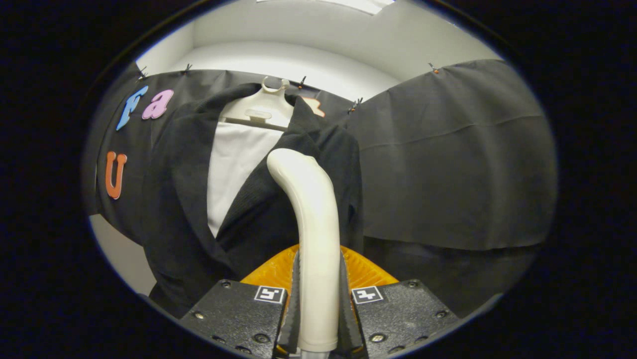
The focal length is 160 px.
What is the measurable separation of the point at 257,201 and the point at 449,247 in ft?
1.411

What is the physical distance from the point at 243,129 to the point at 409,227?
1.568 feet

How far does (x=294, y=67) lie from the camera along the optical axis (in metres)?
0.710

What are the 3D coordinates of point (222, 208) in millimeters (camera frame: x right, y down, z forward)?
(-122, 37, 166)

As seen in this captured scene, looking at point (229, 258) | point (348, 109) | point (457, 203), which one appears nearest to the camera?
point (229, 258)

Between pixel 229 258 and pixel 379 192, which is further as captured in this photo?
pixel 379 192

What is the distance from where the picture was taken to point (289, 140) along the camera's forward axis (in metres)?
0.190

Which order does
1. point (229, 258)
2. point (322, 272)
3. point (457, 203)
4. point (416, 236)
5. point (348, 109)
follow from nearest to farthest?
1. point (322, 272)
2. point (229, 258)
3. point (457, 203)
4. point (416, 236)
5. point (348, 109)

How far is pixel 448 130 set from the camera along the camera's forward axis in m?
0.339

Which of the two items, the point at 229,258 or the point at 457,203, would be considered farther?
the point at 457,203

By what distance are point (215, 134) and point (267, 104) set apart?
0.101 m

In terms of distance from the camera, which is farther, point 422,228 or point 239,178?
point 422,228

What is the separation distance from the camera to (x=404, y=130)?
499mm

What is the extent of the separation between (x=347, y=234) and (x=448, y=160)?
1.201 feet

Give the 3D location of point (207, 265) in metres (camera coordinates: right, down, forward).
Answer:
(-0.143, 0.118, 0.131)

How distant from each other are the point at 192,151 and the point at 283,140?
12.6 cm

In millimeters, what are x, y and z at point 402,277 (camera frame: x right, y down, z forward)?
(241, 335, 355)

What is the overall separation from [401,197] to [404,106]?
0.413m

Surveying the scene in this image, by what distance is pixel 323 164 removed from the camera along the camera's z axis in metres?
0.209

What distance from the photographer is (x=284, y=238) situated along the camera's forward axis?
17.6 centimetres

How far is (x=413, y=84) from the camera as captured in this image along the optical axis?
47.2cm

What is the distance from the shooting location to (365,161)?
0.648 metres

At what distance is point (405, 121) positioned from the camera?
50.2 cm
